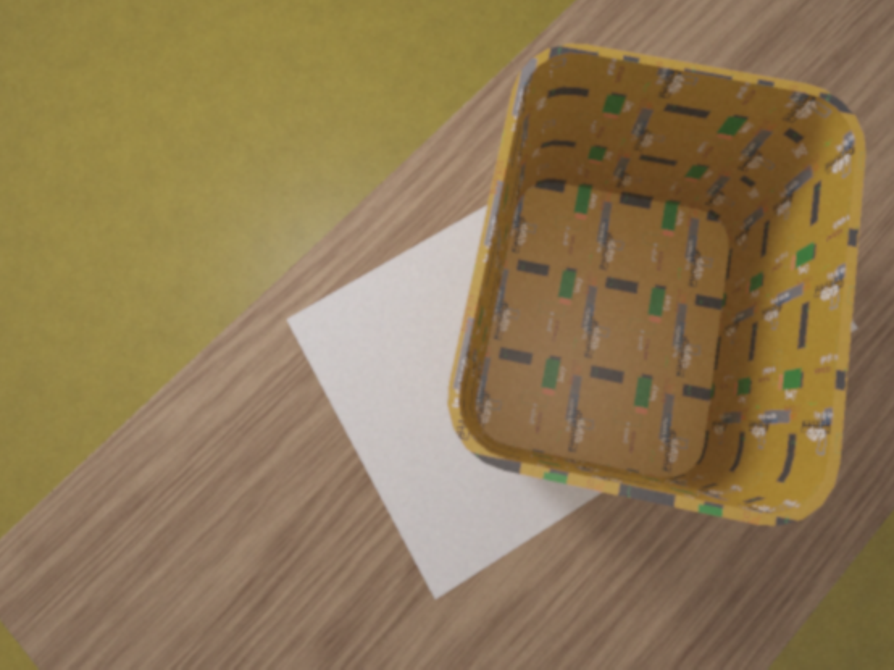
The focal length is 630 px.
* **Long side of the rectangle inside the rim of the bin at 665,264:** 29.7 cm
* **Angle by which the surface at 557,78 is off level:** 90°
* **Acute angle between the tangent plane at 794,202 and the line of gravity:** 0°
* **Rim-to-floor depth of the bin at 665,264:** 26.1 cm
